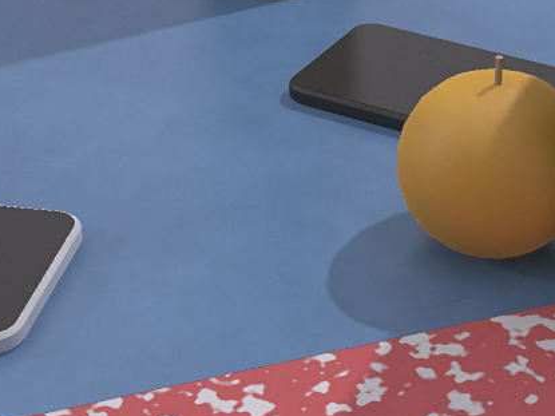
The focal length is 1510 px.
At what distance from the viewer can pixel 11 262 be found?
525 mm

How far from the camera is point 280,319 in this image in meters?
0.51

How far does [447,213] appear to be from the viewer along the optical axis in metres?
0.50

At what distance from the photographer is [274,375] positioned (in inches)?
18.98

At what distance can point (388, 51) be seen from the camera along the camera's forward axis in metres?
0.65

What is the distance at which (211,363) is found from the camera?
1.601 feet

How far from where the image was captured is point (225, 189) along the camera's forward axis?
0.57 metres
